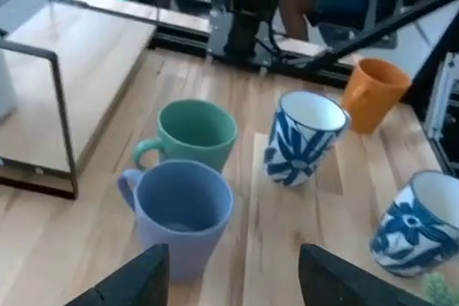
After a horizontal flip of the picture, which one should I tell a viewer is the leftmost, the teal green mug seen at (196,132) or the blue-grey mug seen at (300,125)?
The blue-grey mug.
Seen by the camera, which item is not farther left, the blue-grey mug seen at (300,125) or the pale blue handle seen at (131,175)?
The blue-grey mug.
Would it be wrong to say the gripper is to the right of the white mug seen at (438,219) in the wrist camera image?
Yes.
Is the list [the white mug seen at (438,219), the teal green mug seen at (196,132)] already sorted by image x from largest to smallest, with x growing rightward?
Yes.
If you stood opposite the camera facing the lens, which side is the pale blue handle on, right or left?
Right.
